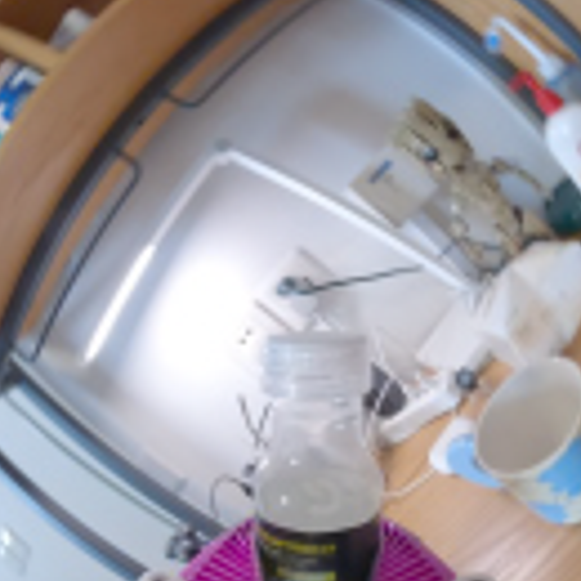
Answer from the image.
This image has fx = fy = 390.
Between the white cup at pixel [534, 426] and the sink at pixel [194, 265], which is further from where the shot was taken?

It's the sink.

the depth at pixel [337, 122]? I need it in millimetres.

530 millimetres from the camera.

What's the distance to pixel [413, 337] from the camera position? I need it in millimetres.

Around 543 millimetres.

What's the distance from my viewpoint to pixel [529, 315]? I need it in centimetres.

About 30.8 centimetres from the camera.

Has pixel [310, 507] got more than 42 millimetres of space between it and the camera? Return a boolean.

True

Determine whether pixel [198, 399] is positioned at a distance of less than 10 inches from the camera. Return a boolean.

False

